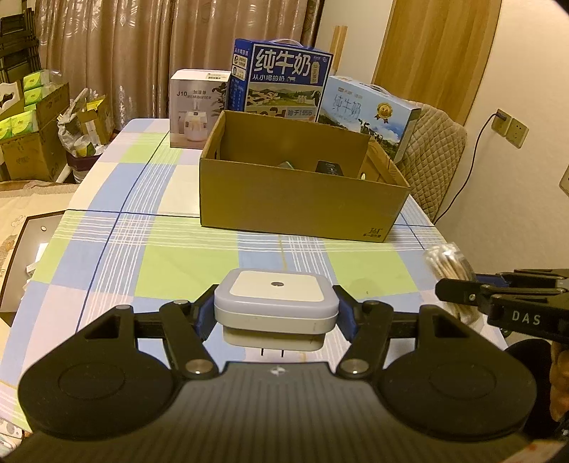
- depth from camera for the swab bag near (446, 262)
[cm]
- around 19.1 centimetres
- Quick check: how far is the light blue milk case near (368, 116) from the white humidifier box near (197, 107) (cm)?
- around 45.5 centimetres
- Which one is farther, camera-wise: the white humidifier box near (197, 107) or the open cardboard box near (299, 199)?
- the white humidifier box
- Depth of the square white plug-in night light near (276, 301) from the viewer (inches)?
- around 4.5 inches
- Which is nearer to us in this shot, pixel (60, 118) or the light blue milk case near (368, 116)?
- the light blue milk case near (368, 116)
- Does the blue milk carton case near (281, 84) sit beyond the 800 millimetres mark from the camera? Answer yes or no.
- no
